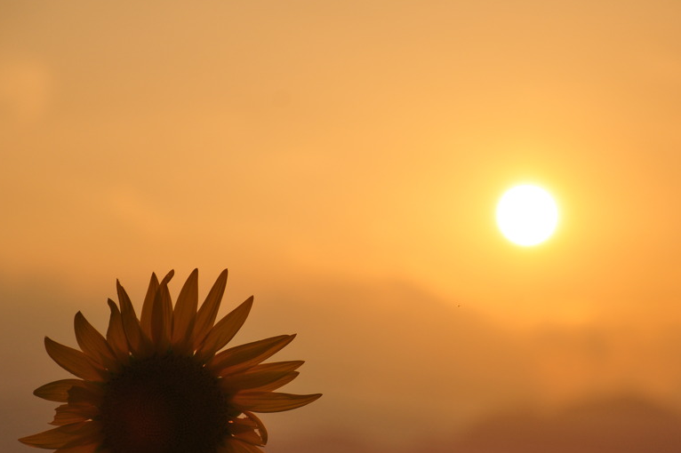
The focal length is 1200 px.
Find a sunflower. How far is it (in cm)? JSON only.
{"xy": [168, 417], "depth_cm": 81.8}
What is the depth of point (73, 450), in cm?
79.0
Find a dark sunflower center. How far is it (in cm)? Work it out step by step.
Location: (164, 417)
Opposite edges: (102, 420), (228, 412)
Apparent size = √((228 − 102)² + (420 − 412)²) = 126 px
Actual size ≈ 8.5 cm
Distance from the camera = focal length × actual size ÷ apparent size = 1200 × 8.5 ÷ 126 = 81.0 cm
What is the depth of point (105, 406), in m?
0.80
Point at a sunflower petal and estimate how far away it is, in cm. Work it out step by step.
Location: (271, 401)
Opposite edges: (230, 402), (320, 396)
Apparent size = √((320 − 230)² + (402 − 396)²) = 90 px
Actual size ≈ 6.2 cm
Distance from the camera = focal length × actual size ÷ apparent size = 1200 × 6.2 ÷ 90 = 82.7 cm
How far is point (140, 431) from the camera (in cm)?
80.3
